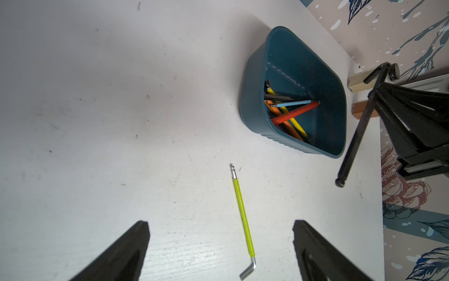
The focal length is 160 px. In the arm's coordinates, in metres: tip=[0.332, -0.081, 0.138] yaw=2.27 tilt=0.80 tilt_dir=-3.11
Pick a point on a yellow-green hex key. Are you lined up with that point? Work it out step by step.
Yellow-green hex key: at (242, 213)
Where the gripper would land, going straight down: (168, 191)
Offset right in the image ≈ 0.117 m
Offset up in the image ≈ -0.044 m
Image right, in the arm's axes = (cos(yaw), sin(yaw)) = (cos(2.27), sin(2.27)) = (-0.644, 0.765)
Image up, in the arm's axes = (-sin(yaw), cos(yaw)) = (-0.765, -0.644)
Move = offset right · image right + offset up · image up = 0.117 · (-0.644, 0.765) + (-0.044) · (-0.765, -0.644) = (-0.042, 0.118) m
New position = tip + move = (0.332, -0.081) + (-0.042, 0.118) = (0.290, 0.037) m
Length of the move = √((-0.042)² + 0.118²) = 0.125 m
Lined up (within 0.02 m)? 0.125 ≥ 0.02, so no
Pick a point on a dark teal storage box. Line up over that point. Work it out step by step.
Dark teal storage box: at (250, 102)
Where the gripper would land, going straight down: (168, 191)
Offset right in the image ≈ 0.104 m
Offset up in the image ≈ 0.115 m
Image right, in the arm's axes = (cos(yaw), sin(yaw)) = (cos(2.27), sin(2.27)) = (-0.644, 0.765)
Image up, in the arm's axes = (-sin(yaw), cos(yaw)) = (-0.765, -0.644)
Move = offset right · image right + offset up · image up = 0.104 · (-0.644, 0.765) + 0.115 · (-0.765, -0.644) = (-0.155, 0.005) m
New position = tip + move = (0.332, -0.081) + (-0.155, 0.005) = (0.177, -0.076) m
Length of the move = √((-0.155)² + 0.005²) = 0.155 m
Lined up before moving (within 0.02 m)? 0.155 ≥ 0.02, so no
